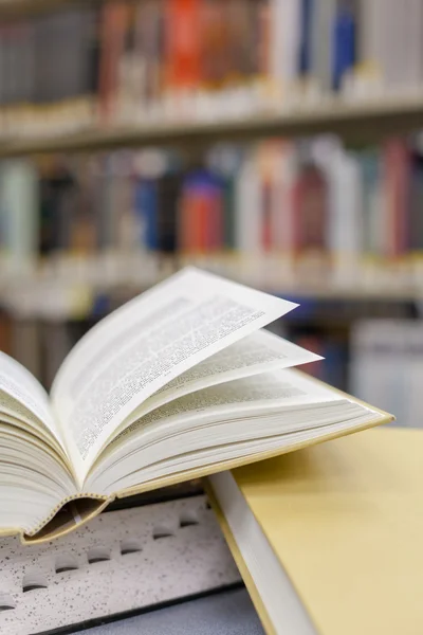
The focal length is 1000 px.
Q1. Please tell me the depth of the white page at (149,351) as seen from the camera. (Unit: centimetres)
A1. 54.7 centimetres

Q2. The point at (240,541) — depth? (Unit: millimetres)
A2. 494 millimetres

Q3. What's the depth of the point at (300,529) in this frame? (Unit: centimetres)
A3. 45.5 centimetres

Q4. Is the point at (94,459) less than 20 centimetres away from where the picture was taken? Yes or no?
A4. no

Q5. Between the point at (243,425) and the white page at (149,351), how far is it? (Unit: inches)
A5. 3.3 inches

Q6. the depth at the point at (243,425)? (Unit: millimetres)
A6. 489 millimetres

